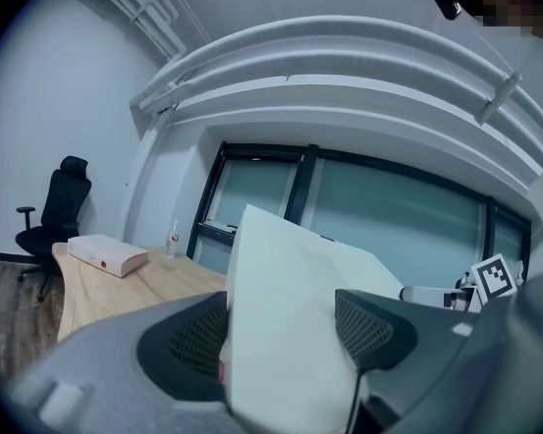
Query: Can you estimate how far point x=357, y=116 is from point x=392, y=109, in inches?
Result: Roughly 10.3 inches.
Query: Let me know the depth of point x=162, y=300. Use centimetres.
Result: Roughly 41.7 centimetres.
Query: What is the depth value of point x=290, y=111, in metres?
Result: Roughly 0.931 metres.
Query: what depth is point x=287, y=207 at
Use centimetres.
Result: Roughly 110.0 centimetres.
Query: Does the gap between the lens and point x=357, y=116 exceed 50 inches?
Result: No.
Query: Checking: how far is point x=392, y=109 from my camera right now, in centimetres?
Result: Roughly 66.9 centimetres.
